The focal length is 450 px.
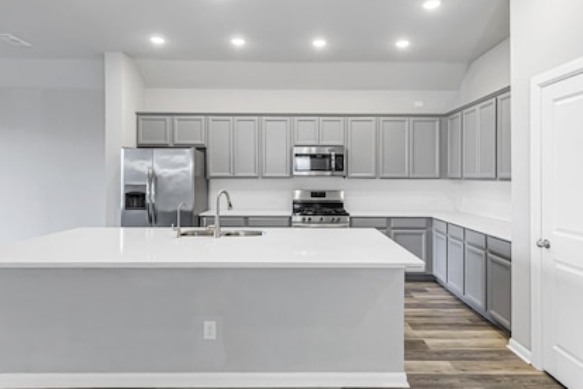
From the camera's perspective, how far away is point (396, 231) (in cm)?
576

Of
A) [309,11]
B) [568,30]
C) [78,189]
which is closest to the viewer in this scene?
[568,30]

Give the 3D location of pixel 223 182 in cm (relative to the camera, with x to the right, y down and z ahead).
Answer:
(-95, -19, 651)

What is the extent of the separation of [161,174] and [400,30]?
10.6 feet

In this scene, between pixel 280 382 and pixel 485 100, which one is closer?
pixel 280 382

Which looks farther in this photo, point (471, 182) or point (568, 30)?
point (471, 182)

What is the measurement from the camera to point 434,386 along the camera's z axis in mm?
2933

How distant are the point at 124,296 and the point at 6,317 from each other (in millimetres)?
766

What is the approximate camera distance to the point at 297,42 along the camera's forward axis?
505 centimetres

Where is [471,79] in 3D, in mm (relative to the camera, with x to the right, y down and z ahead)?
(2354, -1501, 5569)

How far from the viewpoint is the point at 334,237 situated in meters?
3.34

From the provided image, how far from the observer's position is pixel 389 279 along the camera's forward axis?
2908mm

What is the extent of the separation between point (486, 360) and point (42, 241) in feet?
10.9

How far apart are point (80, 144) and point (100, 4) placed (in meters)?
2.99

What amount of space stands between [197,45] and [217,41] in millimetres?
296

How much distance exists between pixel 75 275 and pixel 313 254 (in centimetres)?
156

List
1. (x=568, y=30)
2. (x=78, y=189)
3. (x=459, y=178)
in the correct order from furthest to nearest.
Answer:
(x=78, y=189) → (x=459, y=178) → (x=568, y=30)

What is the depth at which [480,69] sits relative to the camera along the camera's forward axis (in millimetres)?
5259

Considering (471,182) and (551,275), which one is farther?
(471,182)

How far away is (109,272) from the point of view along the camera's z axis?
3036 millimetres

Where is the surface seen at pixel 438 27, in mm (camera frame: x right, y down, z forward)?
(1553, -1757, 4473)

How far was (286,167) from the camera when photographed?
20.3 ft

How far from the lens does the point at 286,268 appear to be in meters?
2.80
